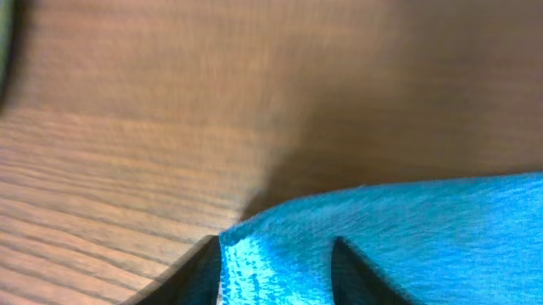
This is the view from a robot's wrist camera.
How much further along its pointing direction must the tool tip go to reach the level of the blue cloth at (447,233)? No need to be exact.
1 cm
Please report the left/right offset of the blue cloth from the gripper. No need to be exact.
7 cm right
